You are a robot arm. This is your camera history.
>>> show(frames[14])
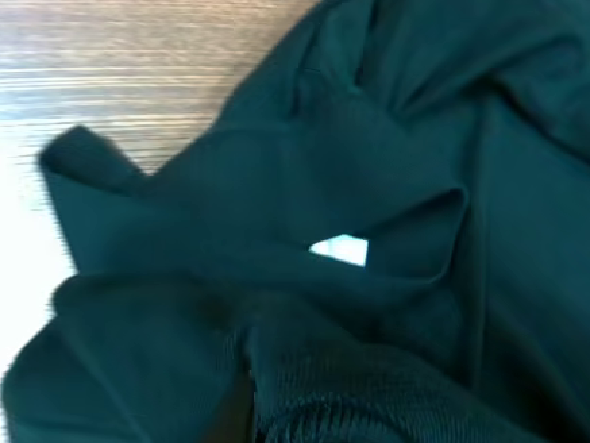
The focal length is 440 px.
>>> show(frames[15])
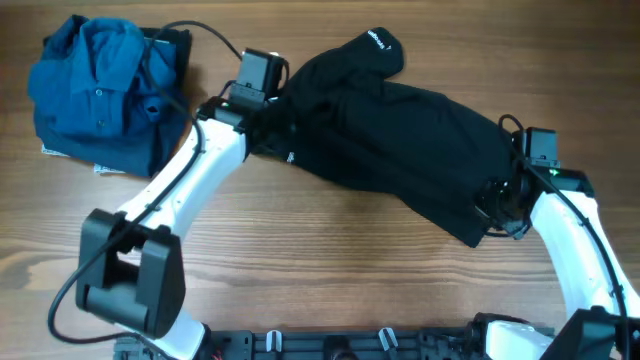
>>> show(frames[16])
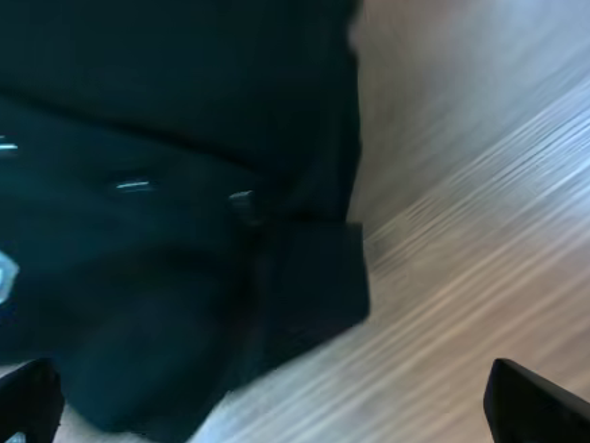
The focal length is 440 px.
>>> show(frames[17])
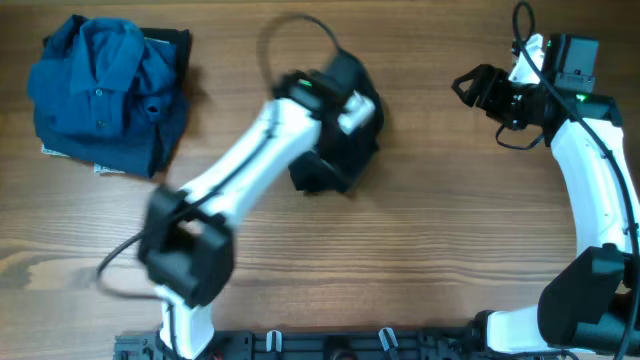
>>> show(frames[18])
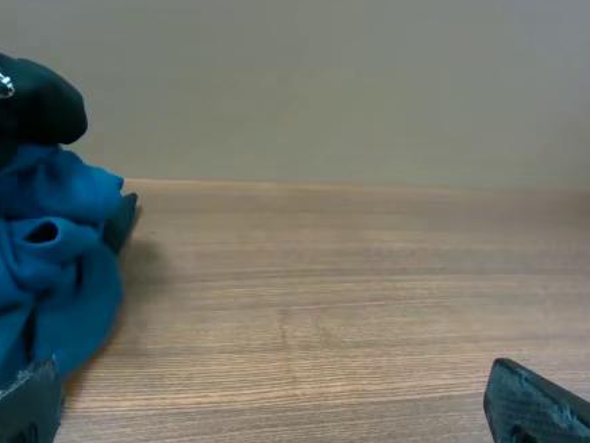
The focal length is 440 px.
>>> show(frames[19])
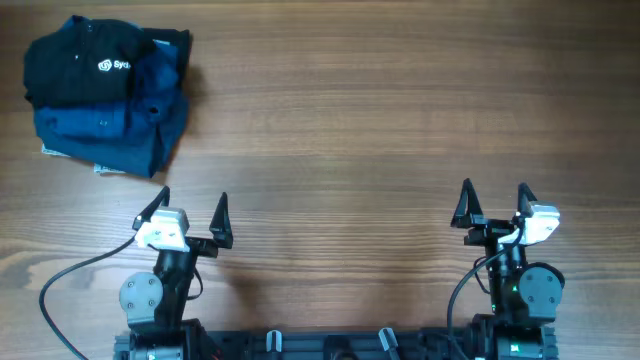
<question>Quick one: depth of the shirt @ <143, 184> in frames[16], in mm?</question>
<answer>190 millimeters</answer>
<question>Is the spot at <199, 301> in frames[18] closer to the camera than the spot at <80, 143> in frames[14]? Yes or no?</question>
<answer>No</answer>
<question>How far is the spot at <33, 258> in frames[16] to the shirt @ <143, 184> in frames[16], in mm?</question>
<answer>62 millimeters</answer>
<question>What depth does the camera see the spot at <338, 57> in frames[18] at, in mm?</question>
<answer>569 millimeters</answer>
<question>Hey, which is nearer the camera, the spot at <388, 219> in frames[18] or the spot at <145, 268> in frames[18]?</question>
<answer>The spot at <145, 268> in frames[18]</answer>
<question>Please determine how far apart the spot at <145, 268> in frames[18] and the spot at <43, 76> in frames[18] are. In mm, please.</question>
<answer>191 millimeters</answer>
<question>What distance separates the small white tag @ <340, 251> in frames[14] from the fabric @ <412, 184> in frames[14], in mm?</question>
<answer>48 millimeters</answer>
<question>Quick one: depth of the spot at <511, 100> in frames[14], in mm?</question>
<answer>239 millimeters</answer>
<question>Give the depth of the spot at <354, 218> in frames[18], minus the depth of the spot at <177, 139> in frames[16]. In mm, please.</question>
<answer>379 millimeters</answer>
